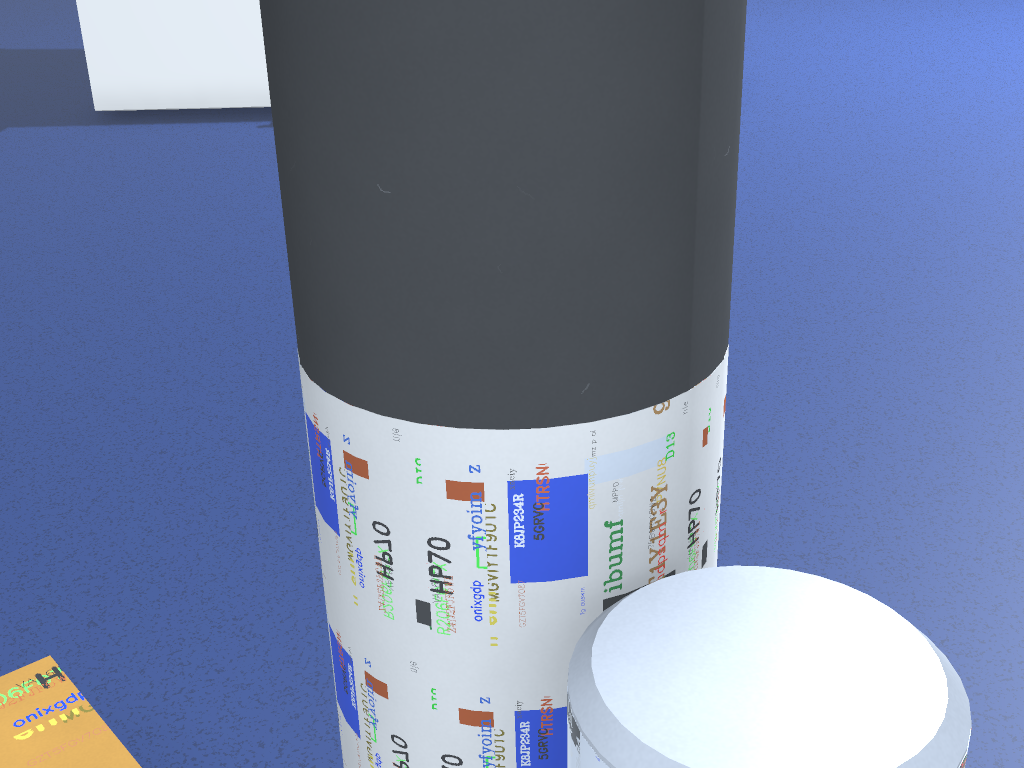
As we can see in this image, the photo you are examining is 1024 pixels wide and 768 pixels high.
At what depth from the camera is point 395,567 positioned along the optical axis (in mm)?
226

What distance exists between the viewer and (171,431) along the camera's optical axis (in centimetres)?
55.5

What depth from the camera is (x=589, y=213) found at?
19.2cm

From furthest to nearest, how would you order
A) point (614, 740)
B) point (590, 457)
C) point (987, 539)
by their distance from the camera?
point (987, 539)
point (590, 457)
point (614, 740)

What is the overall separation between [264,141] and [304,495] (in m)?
0.66

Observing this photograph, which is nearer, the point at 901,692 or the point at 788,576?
the point at 901,692

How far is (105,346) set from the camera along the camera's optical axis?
25.66 inches

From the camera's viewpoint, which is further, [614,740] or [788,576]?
[788,576]

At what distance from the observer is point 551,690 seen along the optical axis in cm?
23.0

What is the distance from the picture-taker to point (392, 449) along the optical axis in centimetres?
21.4

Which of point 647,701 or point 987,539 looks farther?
point 987,539

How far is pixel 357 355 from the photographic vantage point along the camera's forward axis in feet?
0.69

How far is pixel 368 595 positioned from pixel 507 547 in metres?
0.04

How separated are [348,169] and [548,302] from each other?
0.130 feet

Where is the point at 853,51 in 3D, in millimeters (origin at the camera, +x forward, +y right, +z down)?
(1437, 413, -402)

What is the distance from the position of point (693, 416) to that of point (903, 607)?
23.0 centimetres

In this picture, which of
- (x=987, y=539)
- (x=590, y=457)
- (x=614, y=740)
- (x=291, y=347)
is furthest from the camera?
(x=291, y=347)

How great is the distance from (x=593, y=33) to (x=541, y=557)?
9.3 cm

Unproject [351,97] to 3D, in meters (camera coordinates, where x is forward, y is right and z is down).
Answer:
(0.190, -0.026, -0.046)

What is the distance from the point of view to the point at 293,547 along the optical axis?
1.514 feet

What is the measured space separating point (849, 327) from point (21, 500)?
425 millimetres

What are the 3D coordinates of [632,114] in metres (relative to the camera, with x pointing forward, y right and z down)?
(0.188, 0.019, -0.043)

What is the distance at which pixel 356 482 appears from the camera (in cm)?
22.4
